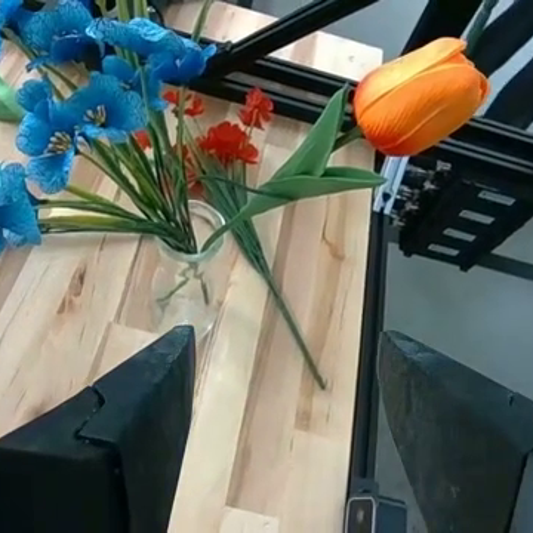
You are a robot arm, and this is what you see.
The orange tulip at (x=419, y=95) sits 109 mm from the gripper's fingertips.
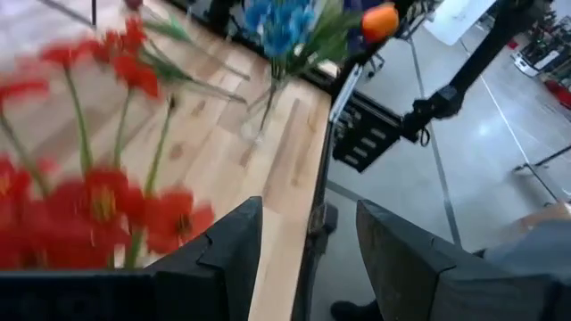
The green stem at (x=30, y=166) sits 415 mm from the gripper's fingertips.
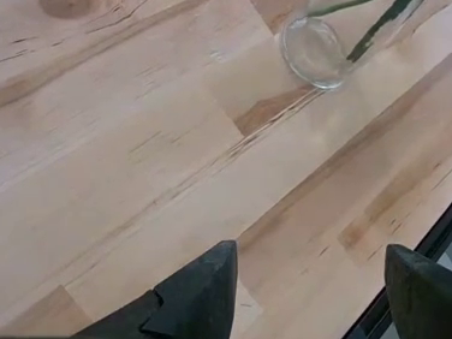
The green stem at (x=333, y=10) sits 199 mm from the gripper's fingertips.
